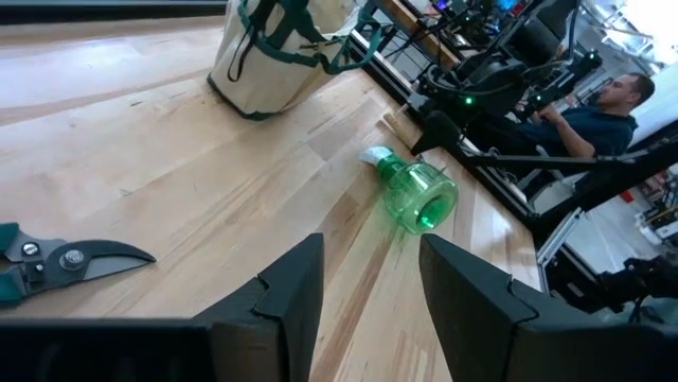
For alignment with the bag located at (283, 49), how much vertical motion in the tool frame does the gripper need? Tell me briefly.
=> Offset is 75 mm up.
How far forward until the jaws are level with the bag located at (283, 49)? Tell me briefly.
=> Looks like 289 mm.
How far must I translate sideways so my jaws align with the bag located at (283, 49)? Tell me briefly.
=> It's 72 mm to the left.
